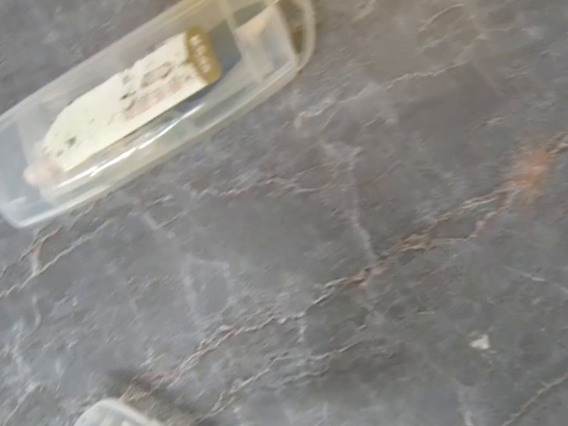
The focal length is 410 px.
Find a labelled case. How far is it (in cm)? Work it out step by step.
Pixel: (250, 11)
Edges: (118, 40), (182, 148)
Size in the image = sqrt((182 - 118)^2 + (148 - 40)^2) = 126 px
True size: about 5.0 cm
Depth = focal length * true size / size in the image = 410 * 5.0 / 126 = 16.3 cm
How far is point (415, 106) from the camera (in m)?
0.150
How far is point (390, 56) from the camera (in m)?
0.153
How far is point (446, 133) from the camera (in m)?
0.147
